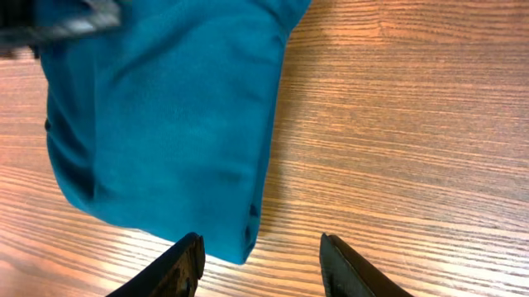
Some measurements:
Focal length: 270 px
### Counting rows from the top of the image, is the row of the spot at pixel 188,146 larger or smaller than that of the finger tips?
smaller

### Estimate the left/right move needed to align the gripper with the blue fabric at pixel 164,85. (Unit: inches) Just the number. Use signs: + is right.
-3.2

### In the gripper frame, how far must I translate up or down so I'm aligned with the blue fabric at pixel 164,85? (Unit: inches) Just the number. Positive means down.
-1.0

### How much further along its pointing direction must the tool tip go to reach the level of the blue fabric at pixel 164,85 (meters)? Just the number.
0.148

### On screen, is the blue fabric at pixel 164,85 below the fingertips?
no

